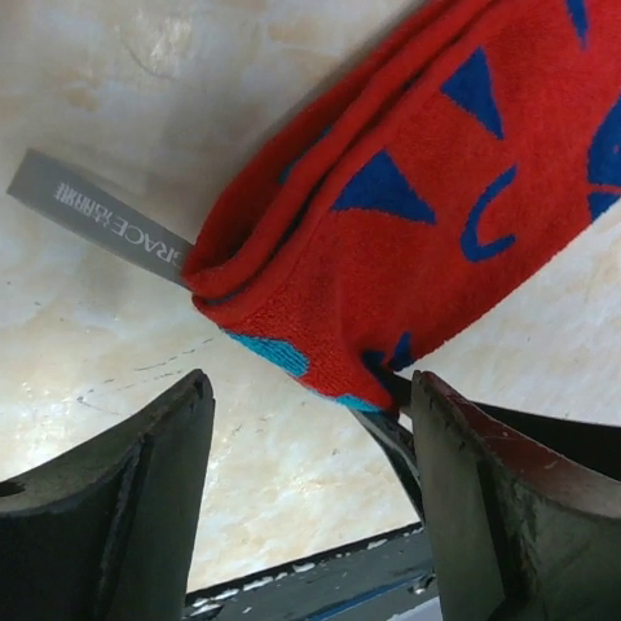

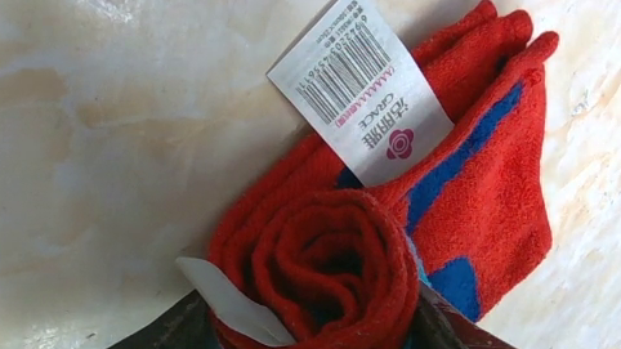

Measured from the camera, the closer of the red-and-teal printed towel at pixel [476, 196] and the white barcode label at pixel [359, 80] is the white barcode label.
